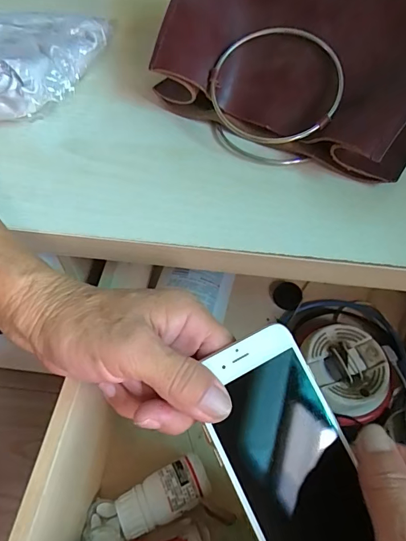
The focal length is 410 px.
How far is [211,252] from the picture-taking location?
0.263 meters

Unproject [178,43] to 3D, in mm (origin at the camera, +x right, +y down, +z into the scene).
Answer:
(-18, -172, 299)

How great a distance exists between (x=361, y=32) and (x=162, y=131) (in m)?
0.169

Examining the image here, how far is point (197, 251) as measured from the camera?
0.863 feet

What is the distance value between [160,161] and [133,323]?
146 millimetres

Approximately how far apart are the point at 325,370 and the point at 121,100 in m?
0.317

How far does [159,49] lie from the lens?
0.301 metres

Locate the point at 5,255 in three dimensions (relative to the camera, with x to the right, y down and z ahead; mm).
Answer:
(-106, -9, 227)

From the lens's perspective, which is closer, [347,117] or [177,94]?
[347,117]

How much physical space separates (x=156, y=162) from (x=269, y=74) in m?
0.115

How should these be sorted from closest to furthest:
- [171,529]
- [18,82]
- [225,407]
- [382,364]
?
[225,407]
[18,82]
[171,529]
[382,364]

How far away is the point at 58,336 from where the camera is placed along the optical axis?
21.2cm

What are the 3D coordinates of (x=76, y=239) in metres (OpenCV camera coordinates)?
(-0.082, -0.021, 0.271)

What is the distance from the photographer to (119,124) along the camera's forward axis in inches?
13.03

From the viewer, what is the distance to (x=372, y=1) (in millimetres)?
281

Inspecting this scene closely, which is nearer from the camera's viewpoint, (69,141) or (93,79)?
(69,141)

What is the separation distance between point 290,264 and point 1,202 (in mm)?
200

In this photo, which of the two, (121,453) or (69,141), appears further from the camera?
(121,453)

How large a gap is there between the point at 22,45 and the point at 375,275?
31.4 cm

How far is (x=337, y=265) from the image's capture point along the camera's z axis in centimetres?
25.7

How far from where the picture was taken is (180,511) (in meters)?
0.344

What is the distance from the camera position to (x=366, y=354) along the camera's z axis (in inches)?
16.18

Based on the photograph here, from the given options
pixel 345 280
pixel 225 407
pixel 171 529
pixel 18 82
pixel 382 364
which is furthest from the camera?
pixel 382 364
